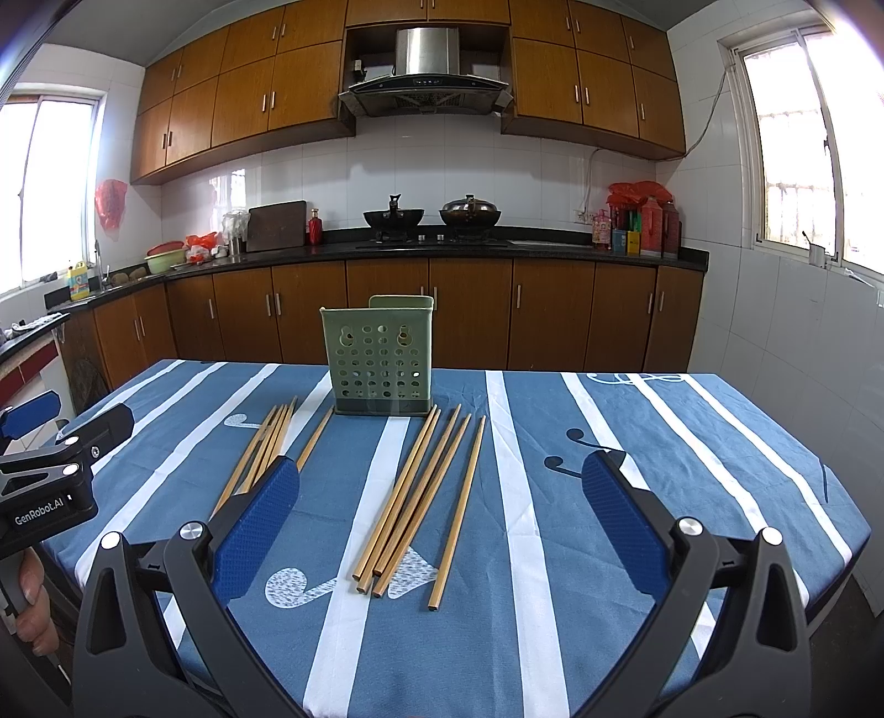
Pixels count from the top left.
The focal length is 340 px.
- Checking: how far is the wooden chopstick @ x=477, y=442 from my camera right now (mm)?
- Roughly 381 mm
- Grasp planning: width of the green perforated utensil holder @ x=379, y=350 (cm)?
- Roughly 12.9 cm
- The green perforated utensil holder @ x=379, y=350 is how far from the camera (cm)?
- Roughly 40.6 cm
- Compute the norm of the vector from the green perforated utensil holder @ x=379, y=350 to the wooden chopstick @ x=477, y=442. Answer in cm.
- Roughly 15.8 cm
